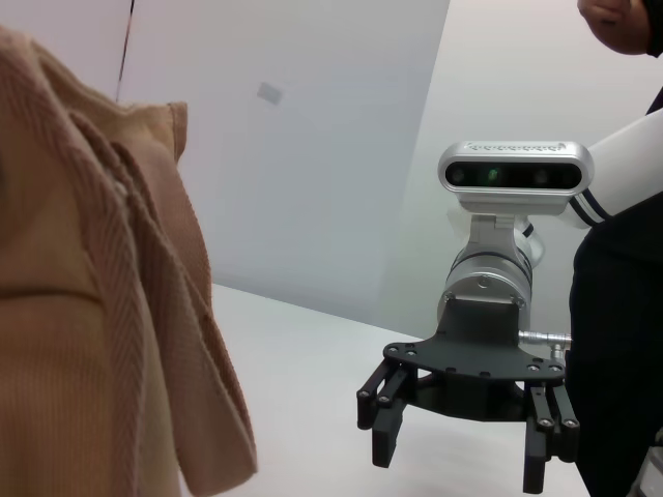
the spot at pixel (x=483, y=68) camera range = 145.9 centimeters.
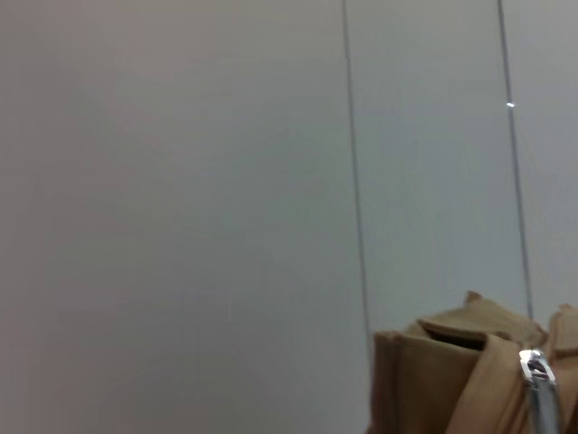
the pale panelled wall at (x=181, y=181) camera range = 45.8 centimeters.
